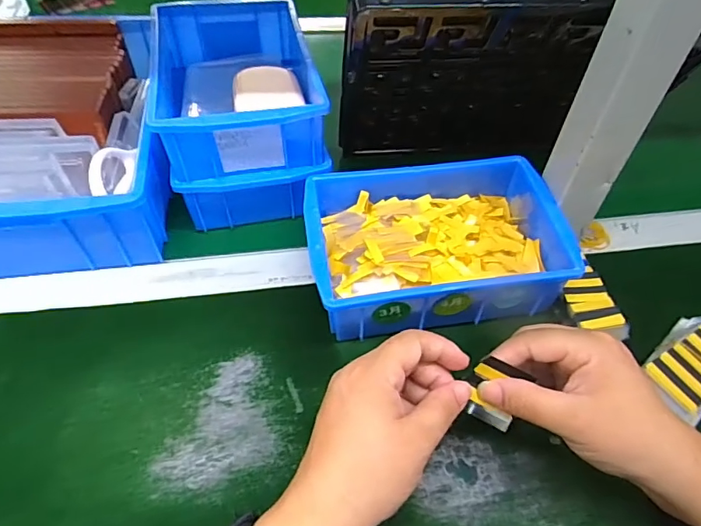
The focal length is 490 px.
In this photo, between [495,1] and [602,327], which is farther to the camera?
[602,327]

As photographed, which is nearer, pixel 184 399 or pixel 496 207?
pixel 184 399

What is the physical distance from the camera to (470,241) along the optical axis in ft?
1.323

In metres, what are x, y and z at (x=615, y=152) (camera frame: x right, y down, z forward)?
(0.196, -0.082, 0.347)

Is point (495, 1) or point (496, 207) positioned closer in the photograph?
point (495, 1)

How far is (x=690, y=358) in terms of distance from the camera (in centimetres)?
34.2

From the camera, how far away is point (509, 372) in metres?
0.273

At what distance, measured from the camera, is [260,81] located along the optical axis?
0.438m

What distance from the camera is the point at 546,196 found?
383mm

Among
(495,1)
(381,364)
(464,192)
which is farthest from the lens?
(464,192)

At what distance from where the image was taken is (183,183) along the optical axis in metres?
0.406

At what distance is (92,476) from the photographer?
323mm

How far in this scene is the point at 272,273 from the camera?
0.421m

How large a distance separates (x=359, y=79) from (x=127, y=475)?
1.037ft

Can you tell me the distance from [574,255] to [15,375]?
1.350 feet

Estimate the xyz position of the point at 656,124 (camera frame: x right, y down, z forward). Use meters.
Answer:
(0.999, -0.454, 1.520)

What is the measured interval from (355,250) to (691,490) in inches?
10.38

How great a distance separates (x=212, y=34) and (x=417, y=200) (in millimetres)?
267

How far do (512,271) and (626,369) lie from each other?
0.143 meters

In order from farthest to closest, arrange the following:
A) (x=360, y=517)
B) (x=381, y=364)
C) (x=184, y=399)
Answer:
1. (x=184, y=399)
2. (x=381, y=364)
3. (x=360, y=517)

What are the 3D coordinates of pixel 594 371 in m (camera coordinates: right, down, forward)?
(0.131, 0.058, 0.251)

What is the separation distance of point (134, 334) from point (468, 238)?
0.284 metres

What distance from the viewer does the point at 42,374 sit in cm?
36.7
